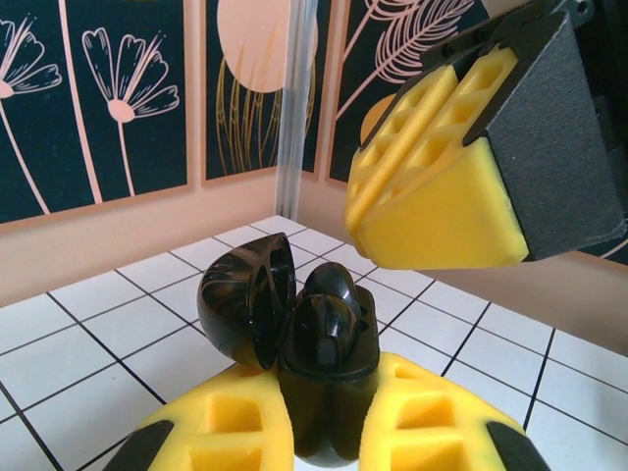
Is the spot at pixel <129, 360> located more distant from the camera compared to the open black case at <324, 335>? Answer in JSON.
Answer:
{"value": true}
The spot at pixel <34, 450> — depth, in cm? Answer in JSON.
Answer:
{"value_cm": 35}
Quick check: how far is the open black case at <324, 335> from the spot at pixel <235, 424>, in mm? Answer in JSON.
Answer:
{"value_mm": 23}
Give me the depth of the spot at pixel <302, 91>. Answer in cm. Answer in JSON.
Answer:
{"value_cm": 84}
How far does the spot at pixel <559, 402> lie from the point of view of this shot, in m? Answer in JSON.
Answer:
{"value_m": 0.47}
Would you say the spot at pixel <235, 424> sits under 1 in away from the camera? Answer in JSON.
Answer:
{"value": false}
